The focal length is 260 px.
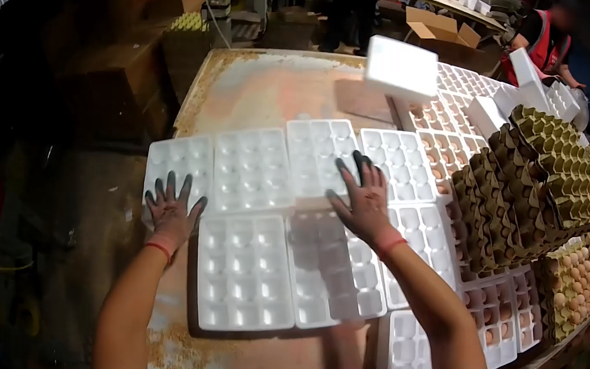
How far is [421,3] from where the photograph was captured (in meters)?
3.19

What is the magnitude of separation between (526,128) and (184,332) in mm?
833

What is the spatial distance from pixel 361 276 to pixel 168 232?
0.41 m

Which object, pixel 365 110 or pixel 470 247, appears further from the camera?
pixel 365 110

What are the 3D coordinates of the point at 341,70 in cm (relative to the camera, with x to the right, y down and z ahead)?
(18.9, -46.5, 98.9)

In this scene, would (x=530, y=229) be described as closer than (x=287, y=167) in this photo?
Yes

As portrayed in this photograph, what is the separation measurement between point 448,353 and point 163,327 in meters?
0.54

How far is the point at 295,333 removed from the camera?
1.588 feet

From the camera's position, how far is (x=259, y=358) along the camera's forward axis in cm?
45.4

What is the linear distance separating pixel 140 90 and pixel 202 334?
1.22 metres

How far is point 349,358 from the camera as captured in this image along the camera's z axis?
459mm

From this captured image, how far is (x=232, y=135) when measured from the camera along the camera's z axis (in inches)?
27.18

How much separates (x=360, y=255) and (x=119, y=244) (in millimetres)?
1301

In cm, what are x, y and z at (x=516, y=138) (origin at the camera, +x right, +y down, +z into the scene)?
(46.4, -8.4, 39.4)

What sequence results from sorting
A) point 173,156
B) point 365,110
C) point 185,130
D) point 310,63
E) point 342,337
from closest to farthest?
point 342,337 < point 173,156 < point 185,130 < point 365,110 < point 310,63

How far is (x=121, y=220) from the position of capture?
52.96 inches

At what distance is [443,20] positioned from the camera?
176.5cm

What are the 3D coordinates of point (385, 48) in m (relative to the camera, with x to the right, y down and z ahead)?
(0.290, -0.433, 0.718)

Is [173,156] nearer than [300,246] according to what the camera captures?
No

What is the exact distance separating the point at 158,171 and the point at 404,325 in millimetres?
695

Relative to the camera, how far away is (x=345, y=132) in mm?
713

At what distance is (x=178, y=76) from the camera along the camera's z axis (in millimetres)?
1327

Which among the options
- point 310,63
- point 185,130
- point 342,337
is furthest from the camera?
point 310,63
